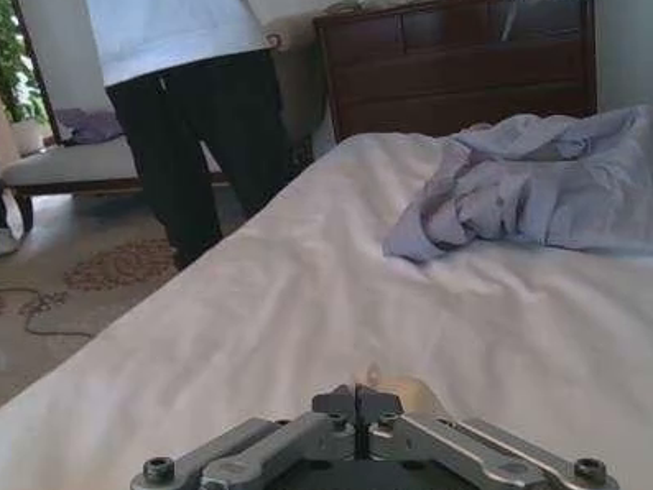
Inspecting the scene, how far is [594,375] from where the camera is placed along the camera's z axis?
21.18 inches

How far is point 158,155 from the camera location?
139.1 cm

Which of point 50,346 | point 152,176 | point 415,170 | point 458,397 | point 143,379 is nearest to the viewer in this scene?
point 458,397

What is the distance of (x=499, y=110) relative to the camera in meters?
2.739

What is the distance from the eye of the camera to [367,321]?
696mm

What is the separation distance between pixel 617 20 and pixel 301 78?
142.8cm

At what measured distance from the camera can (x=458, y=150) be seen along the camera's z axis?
38.88 inches

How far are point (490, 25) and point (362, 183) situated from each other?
1.737 meters

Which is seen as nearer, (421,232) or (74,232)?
(421,232)

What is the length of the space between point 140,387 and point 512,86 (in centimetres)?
239.8

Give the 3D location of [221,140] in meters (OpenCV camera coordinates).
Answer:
(-0.221, -0.219, 1.358)

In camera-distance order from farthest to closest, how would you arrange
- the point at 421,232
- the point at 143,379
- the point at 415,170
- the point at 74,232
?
the point at 74,232
the point at 415,170
the point at 421,232
the point at 143,379

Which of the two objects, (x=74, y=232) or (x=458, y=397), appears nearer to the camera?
(x=458, y=397)

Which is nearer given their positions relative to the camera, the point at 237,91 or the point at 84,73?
the point at 237,91

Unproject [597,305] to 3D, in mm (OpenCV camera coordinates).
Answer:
(272, 60, 647)

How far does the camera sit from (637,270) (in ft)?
2.328

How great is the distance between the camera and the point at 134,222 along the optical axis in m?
3.496

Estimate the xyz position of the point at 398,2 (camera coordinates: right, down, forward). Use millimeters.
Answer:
(304, -1022, 2730)

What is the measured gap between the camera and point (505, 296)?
699mm

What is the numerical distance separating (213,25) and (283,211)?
40.6cm

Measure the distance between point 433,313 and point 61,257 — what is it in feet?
9.277

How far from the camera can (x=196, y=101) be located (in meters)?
1.313

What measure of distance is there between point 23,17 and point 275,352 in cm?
409.0
